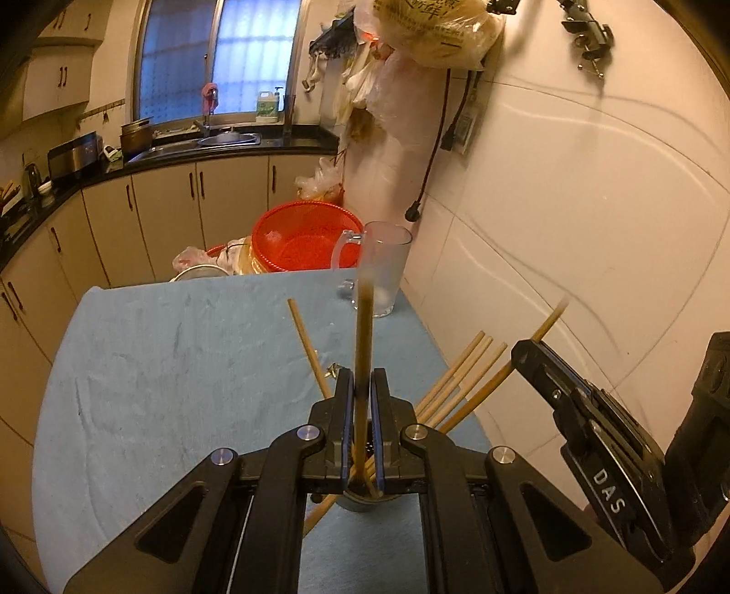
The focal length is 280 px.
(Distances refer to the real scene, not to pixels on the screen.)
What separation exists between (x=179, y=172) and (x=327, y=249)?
2.960ft

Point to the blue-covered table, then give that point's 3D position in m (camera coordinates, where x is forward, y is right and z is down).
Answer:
(159, 365), at (0.332, -0.302, 0.091)

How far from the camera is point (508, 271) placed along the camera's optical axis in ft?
1.412

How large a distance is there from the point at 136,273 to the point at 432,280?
163.0 cm

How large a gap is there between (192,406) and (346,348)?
9.68 inches

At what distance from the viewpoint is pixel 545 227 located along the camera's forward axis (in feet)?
1.124

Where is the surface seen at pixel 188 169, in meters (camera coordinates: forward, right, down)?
(1.034, -0.829, -0.644)

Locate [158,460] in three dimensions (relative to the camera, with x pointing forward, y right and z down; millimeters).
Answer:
(235, -249, 190)

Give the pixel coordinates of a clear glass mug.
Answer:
(383,273)

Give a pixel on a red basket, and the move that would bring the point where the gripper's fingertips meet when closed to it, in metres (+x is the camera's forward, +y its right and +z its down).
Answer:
(300, 241), offset (0.775, -0.204, -0.244)

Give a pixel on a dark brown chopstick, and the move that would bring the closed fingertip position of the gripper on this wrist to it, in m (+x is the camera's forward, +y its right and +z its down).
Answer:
[363, 329], offset (-0.026, 0.001, -0.025)

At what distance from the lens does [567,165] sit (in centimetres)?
27.8

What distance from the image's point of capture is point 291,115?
4.551 feet

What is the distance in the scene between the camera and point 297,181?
1147 mm

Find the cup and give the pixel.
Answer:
[360, 502]

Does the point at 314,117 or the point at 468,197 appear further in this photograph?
the point at 314,117

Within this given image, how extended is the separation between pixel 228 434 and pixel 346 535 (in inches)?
7.24

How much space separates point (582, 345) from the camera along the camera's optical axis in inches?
11.80

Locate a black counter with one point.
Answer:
(136,165)

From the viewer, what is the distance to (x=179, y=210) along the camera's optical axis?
115.2 centimetres

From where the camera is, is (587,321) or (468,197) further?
(468,197)

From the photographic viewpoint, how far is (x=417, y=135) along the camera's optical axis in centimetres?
52.2

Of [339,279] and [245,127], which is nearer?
[339,279]
